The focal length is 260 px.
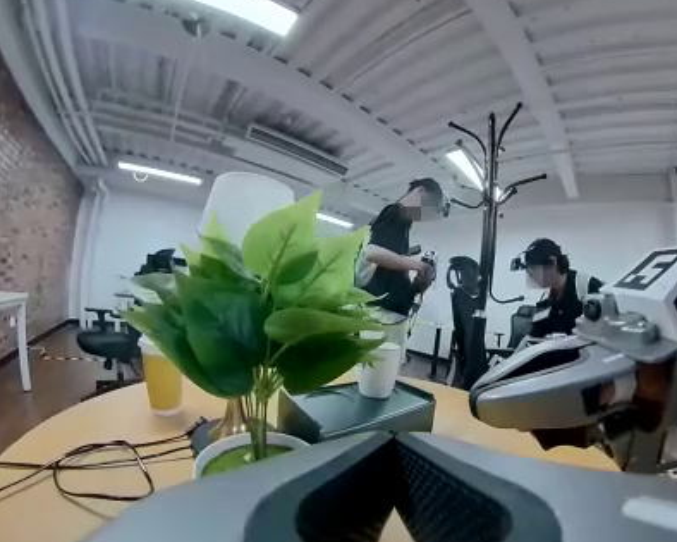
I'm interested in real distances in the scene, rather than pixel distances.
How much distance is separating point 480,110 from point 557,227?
6.477 feet

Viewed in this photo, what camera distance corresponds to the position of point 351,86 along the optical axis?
2.375 m

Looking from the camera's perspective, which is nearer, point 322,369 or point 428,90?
point 322,369

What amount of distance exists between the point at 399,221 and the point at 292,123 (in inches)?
96.44

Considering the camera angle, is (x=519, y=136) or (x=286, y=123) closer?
(x=519, y=136)

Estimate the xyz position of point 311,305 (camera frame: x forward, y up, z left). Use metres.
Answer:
(0.173, -0.023, 0.018)

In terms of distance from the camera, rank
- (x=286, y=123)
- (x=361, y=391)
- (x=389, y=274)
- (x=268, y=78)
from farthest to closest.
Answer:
(x=286, y=123) > (x=268, y=78) > (x=389, y=274) > (x=361, y=391)

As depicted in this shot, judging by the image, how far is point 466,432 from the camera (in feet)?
1.345

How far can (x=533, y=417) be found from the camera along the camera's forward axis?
0.330 feet

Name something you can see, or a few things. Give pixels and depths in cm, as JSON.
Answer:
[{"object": "plant", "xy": [255, 315], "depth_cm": 16.3}]

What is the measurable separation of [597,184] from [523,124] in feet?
5.058

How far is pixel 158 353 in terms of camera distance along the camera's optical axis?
1.310 ft

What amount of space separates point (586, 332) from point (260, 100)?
342.1 cm

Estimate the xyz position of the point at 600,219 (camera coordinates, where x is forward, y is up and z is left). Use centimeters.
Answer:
(236.5, 81.5, -335.9)

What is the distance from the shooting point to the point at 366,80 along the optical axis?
2.246 m

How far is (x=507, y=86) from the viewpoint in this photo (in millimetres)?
1812

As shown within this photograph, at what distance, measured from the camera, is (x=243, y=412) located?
333 millimetres

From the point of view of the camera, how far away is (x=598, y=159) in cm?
210.5
